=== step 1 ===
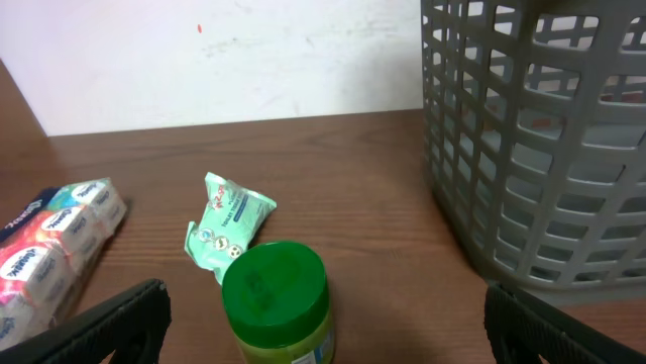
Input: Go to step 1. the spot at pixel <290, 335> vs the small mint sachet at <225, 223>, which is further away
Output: The small mint sachet at <225, 223>.
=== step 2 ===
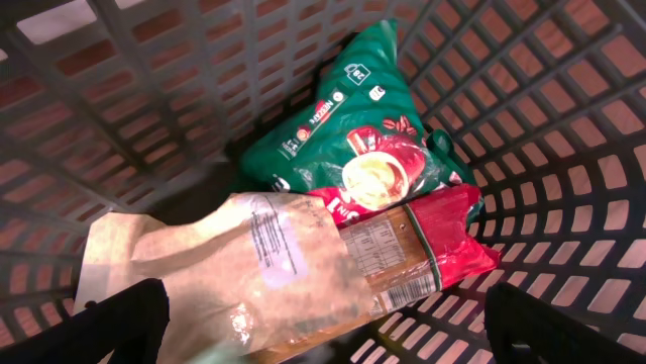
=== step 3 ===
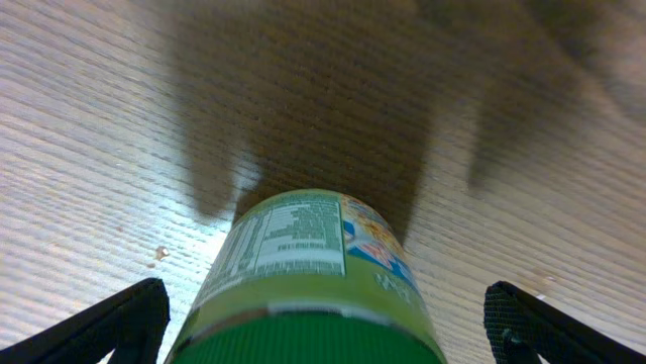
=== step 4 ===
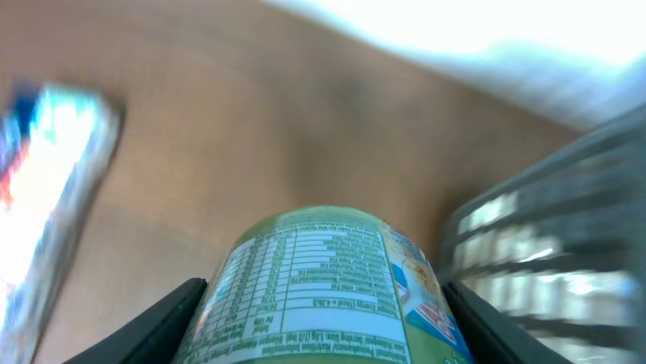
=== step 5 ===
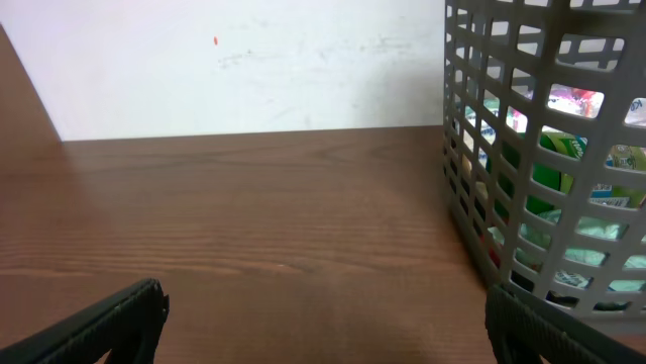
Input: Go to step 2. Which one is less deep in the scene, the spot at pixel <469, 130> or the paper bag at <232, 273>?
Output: The paper bag at <232, 273>.
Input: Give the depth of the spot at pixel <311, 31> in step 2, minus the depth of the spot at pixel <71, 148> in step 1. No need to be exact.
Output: -34 centimeters.
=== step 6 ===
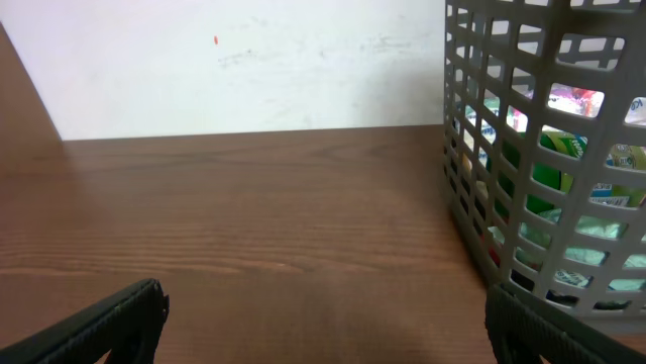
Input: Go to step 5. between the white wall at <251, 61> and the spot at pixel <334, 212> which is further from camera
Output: The white wall at <251, 61>.
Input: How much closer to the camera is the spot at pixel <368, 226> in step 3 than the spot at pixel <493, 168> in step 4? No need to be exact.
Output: 38 centimeters.
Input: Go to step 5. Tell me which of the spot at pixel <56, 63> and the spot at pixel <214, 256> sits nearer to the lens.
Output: The spot at pixel <214, 256>.
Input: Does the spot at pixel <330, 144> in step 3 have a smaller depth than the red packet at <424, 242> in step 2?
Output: Yes.
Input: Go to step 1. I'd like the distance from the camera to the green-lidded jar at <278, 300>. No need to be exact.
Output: 19 centimeters.
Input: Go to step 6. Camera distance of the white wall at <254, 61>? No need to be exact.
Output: 56 centimeters.
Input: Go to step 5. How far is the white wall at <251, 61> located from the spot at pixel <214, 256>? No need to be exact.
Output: 36 centimeters.
